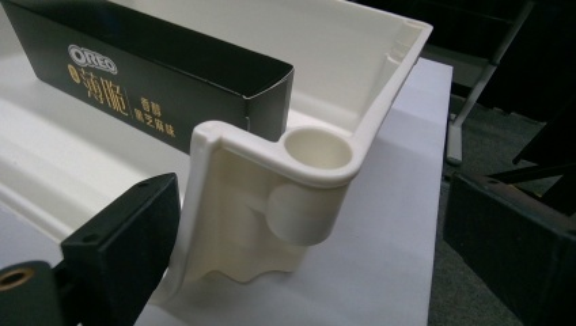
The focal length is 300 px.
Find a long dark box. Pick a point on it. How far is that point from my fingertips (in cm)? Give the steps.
Where the fingertips would meet: pixel (310, 180), depth ≈ 11.2 cm
Long dark box: pixel (169, 78), depth ≈ 14.8 cm
Forward = object depth − fingertip depth = 14.8 − 11.2 = 3.6 cm
Right of the fingertips ≈ -6.8 cm
Down from the fingertips ≈ -4.9 cm
Total distance = √(forward² + right² + down²) = √(3.6² + (-6.8)² + (-4.9)²) = 9.1 cm
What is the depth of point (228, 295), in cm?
12.0
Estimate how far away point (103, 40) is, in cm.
15.7
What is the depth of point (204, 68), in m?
0.147
